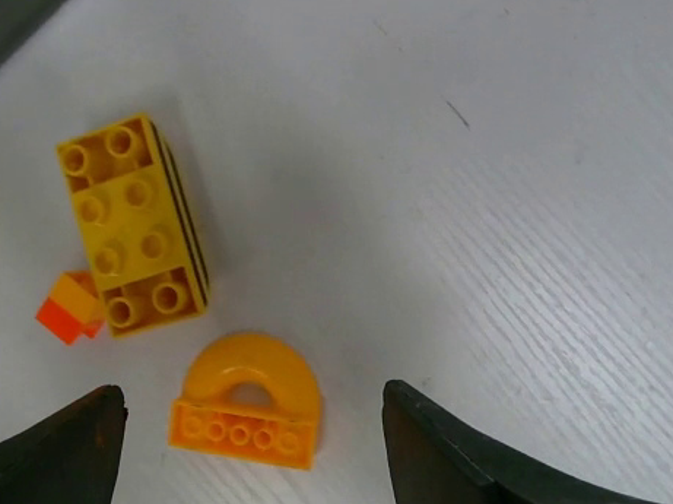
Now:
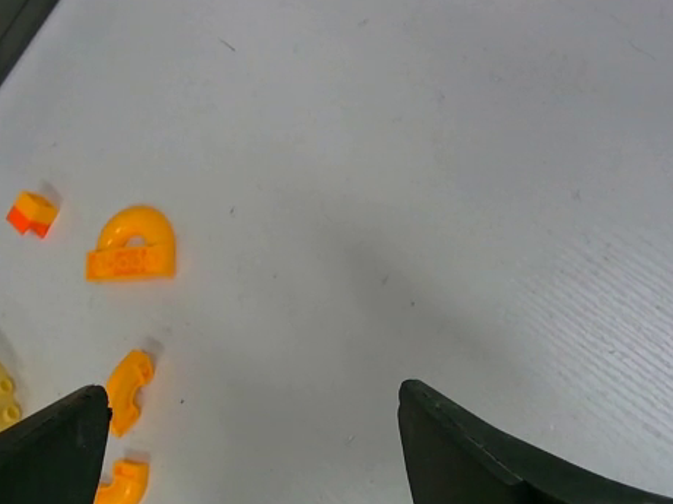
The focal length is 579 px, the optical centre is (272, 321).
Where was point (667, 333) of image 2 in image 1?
out of view
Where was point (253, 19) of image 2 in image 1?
[513, 83]
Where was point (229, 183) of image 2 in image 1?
[428, 342]
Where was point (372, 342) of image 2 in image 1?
out of view
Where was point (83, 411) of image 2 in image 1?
on the gripper
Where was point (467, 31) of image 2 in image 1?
out of view
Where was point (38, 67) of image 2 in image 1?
[86, 48]
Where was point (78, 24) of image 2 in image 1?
out of view
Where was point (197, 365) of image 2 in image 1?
out of view
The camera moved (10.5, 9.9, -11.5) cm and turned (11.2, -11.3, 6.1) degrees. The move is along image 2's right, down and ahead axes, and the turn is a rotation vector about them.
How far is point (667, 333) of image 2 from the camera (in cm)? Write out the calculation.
Match in image 1: out of view, so can't triangulate
Estimated depth ~ 20.6 cm
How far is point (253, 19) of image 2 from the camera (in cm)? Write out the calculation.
Match in image 1: (513, 83)
Lens distortion: small
With the camera's turn undone = (513, 83) rotated by (-11.2, 11.3, -6.1) degrees = (616, 159)
Parallax in x = 616 - 253 = 363 px
Pixels from centre = 616 - 272 = 344 px
Depth = (focal length * move right - pixels from centre * move ahead) / parallax = (579 * 10.5 - 344 * (-11.5)) / 363 = (6079.5 - (-3956)) / 363 = 10035.5 / 363 = 27.6 cm
